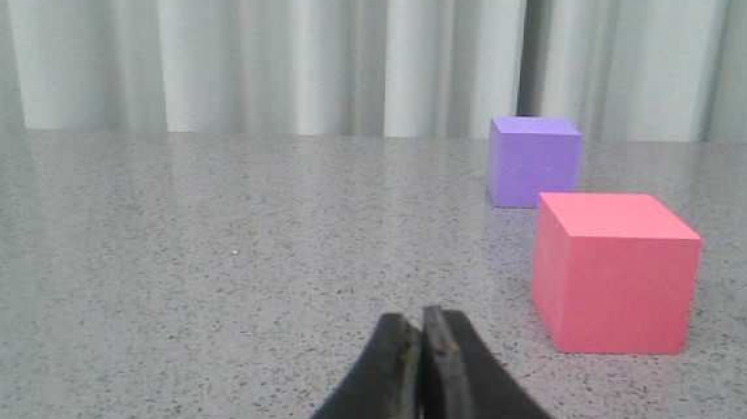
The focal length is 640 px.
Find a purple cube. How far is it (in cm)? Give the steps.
Location: (536, 152)
Opposite edges: (489, 161), (578, 163)
Apparent size = sqrt((578 - 489)**2 + (163 - 161)**2) = 89 px
True size ~ 6.8 cm
Depth = focal length * true size / apparent size = 640 * 6.8 / 89 = 48.9 cm
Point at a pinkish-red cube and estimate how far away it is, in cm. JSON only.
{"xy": [617, 257], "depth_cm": 28.9}
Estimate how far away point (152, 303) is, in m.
0.338
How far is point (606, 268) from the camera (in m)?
0.291
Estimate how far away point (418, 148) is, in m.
0.662
